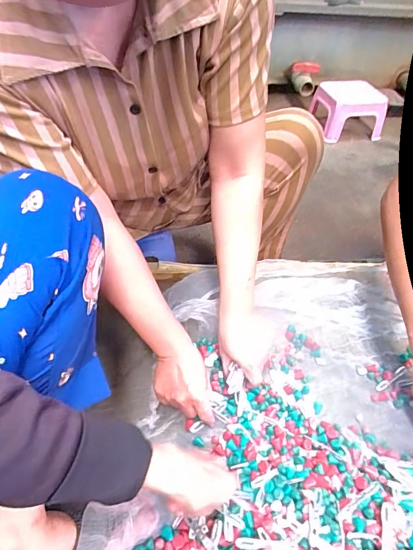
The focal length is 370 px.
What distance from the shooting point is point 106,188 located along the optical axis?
49.1 centimetres

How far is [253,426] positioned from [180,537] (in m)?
0.171

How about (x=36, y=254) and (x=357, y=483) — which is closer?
(x=36, y=254)

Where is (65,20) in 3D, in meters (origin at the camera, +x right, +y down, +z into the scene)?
(-0.130, -0.235, 0.337)

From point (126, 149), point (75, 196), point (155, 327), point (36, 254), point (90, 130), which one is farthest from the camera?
point (155, 327)

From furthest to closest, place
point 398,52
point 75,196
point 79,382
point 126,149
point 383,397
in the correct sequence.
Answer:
point 398,52, point 383,397, point 126,149, point 79,382, point 75,196

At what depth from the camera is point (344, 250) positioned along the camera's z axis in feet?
3.414

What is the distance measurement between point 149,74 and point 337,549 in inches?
22.53

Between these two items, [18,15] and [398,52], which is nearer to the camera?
[18,15]

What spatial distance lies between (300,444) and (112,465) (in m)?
0.319

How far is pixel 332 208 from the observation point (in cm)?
115.6

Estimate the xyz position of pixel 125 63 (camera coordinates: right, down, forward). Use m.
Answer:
(-0.090, -0.234, 0.403)

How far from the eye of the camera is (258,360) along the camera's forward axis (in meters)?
0.544

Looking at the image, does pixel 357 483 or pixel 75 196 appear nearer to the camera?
pixel 75 196

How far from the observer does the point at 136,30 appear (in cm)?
37.6

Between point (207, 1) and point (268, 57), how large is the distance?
10.0cm

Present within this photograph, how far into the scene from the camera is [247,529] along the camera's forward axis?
448 mm

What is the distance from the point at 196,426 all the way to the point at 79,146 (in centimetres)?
41.9

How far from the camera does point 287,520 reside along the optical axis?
442 millimetres

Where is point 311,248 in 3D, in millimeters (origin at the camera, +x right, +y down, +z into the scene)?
(304, -76, 1061)

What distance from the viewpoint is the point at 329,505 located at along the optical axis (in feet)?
1.469

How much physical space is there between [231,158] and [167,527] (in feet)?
1.587

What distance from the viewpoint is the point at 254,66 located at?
445 millimetres
